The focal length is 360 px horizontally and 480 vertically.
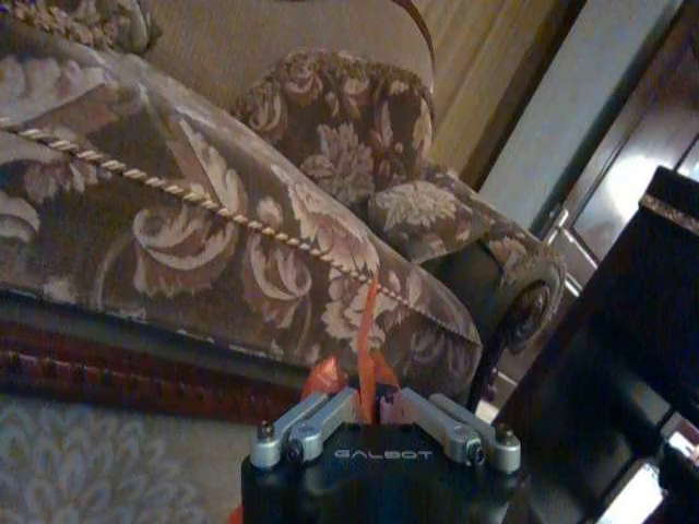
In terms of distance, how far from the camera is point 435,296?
3.074ft

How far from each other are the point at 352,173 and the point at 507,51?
77.71 inches

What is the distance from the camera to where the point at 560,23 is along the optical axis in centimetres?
274.0

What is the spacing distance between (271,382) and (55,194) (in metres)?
0.499

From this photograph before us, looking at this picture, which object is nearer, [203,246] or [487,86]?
[203,246]

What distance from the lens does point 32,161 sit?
0.393 m

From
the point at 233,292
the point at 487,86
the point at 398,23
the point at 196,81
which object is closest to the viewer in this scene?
the point at 233,292

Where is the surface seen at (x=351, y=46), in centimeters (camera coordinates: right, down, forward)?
(-0.9, -69.4, 149.5)

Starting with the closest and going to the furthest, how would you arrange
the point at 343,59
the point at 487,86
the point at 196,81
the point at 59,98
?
the point at 59,98 < the point at 196,81 < the point at 343,59 < the point at 487,86

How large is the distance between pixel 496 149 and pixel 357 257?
2581 millimetres

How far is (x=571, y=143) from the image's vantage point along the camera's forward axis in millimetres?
2127

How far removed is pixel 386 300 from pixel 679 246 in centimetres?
47.5

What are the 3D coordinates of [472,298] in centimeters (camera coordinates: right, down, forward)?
(39.8, 8.2, 118.4)

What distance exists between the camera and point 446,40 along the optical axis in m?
2.358

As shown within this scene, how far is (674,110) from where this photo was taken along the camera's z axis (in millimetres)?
2159

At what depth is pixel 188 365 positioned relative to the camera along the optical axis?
2.250 ft

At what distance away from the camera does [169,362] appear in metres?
0.664

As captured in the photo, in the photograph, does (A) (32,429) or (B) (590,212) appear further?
(B) (590,212)

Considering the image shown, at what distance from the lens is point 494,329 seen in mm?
1171

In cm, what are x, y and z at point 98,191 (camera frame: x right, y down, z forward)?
(-31.3, -6.8, 43.4)

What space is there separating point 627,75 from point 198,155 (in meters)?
2.436

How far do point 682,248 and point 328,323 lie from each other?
541 mm

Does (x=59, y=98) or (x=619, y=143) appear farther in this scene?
(x=619, y=143)
